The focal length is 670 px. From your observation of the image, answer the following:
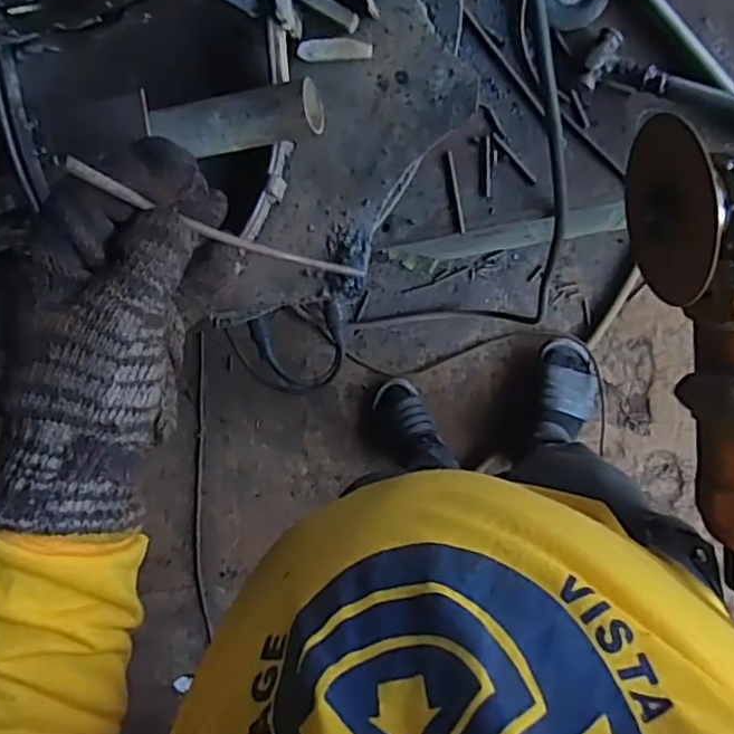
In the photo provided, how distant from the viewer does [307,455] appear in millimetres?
1344

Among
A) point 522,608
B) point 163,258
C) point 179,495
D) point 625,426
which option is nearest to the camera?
point 522,608

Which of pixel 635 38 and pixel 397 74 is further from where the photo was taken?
pixel 635 38

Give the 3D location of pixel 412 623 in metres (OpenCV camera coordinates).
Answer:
(0.017, 0.098, 0.254)

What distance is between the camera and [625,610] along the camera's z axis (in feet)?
0.88

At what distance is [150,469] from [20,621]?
1.21m

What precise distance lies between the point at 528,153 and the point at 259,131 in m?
0.40

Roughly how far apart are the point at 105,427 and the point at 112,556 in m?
0.06

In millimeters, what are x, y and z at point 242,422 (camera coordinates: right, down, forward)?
(-258, 116, 1374)

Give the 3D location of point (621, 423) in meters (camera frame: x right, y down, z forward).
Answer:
(0.455, 0.103, 1.199)

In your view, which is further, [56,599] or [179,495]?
[179,495]

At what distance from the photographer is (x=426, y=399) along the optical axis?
50.30 inches

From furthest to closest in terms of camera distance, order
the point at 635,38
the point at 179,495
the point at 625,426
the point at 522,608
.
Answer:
the point at 179,495 > the point at 625,426 > the point at 635,38 > the point at 522,608

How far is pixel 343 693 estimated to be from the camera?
0.763 ft

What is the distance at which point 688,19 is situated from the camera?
2.136 ft

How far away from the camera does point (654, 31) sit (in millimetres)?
661

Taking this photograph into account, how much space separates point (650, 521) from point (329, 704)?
1.075 ft

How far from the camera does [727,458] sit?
39.8cm

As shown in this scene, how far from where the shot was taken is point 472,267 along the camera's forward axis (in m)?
1.24

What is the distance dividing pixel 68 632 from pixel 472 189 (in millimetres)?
587

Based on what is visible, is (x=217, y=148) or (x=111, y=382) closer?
(x=111, y=382)

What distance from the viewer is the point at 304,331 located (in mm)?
1316

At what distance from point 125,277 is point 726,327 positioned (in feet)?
1.02
